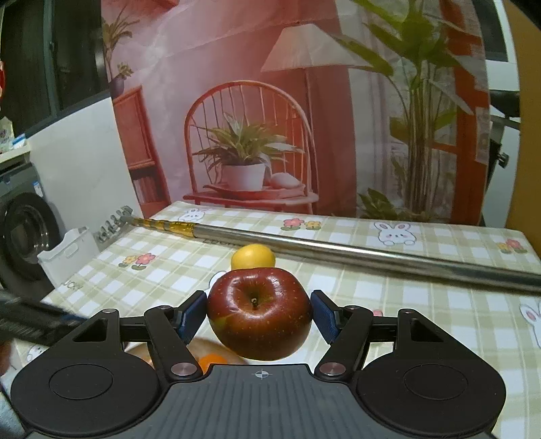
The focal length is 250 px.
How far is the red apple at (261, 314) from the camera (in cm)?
13.2
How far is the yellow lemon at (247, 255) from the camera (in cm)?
33.7
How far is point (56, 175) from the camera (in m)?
1.118
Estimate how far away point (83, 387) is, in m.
0.039
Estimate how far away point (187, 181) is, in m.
0.840
